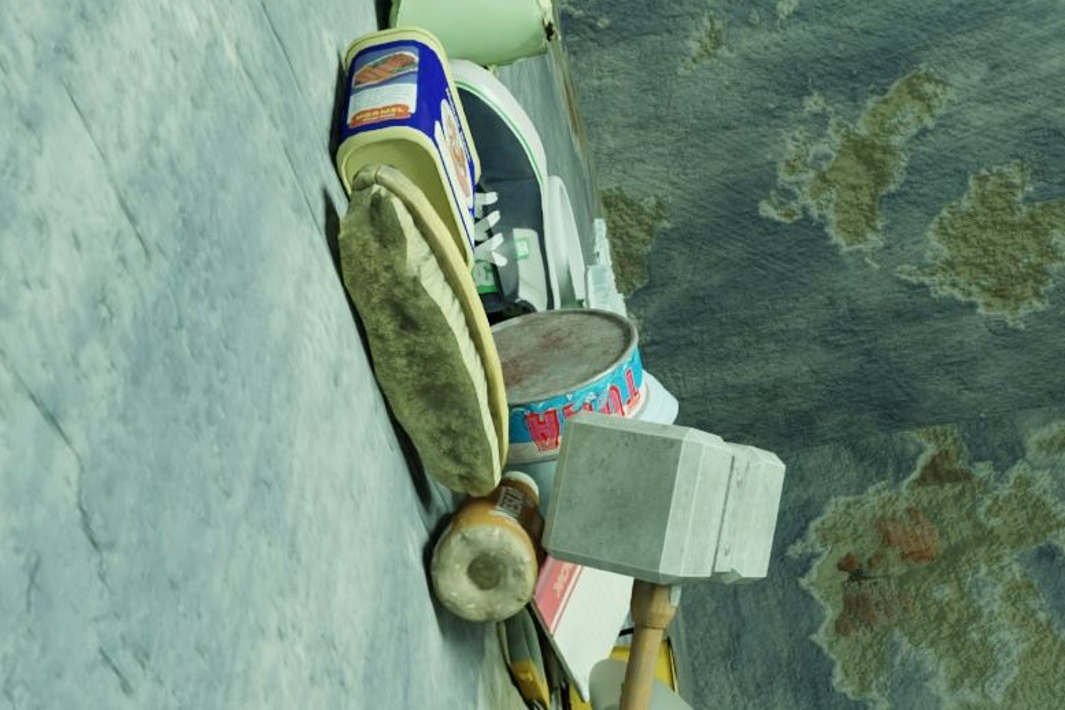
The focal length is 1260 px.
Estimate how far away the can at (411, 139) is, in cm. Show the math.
Edges: (365, 35), (470, 270)
True span ≈ 14.3 cm
Span in the image = √((470 - 365)² + (270 - 35)²) = 257 px
Depth = focal length × true span / span in the image = 1260 × 14.3 / 257 = 70.1 cm
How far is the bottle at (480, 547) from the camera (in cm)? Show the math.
Edges: (504, 473), (504, 620)
True span ≈ 8.8 cm
Span in the image = 620 - 473 = 147 px
Depth = focal length × true span / span in the image = 1260 × 8.8 / 147 = 75.4 cm
